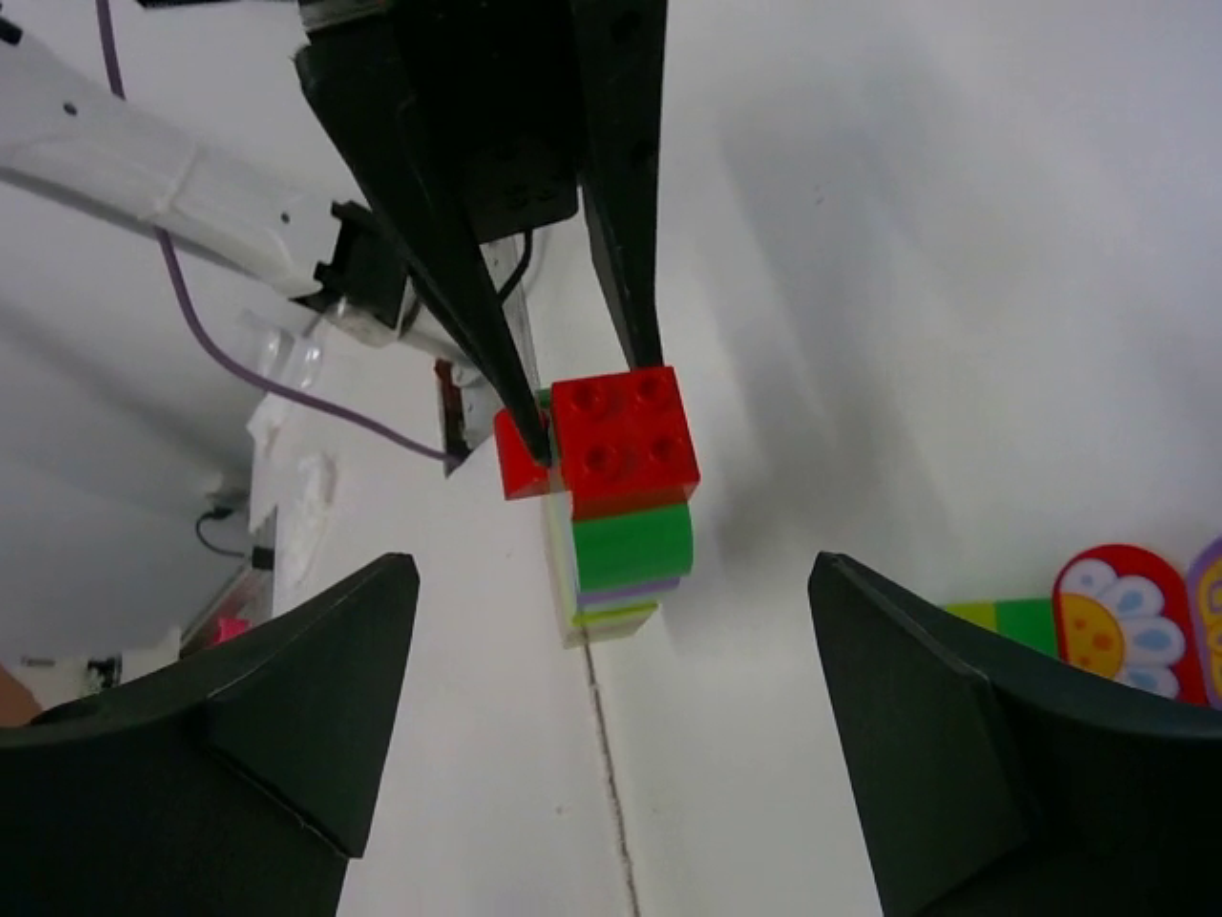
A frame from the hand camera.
Operator: From the camera, how far is the green brick near <631, 549>?
[1] 46 millimeters
[2] 197 millimeters
[3] 96 millimeters
Robot: 2
